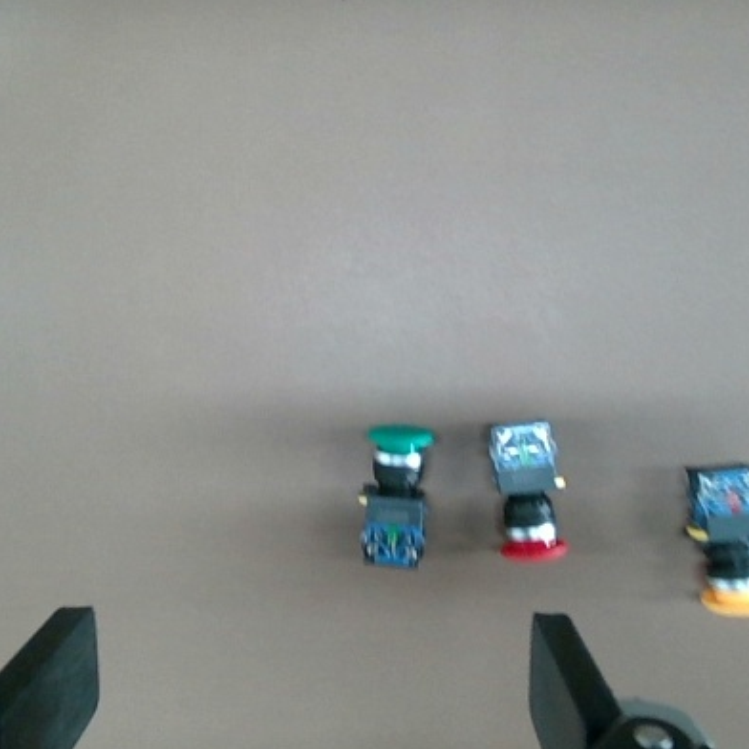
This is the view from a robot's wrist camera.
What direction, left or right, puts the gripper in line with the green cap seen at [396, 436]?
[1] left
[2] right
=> 2
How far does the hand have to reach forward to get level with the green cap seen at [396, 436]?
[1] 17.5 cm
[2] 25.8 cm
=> 2
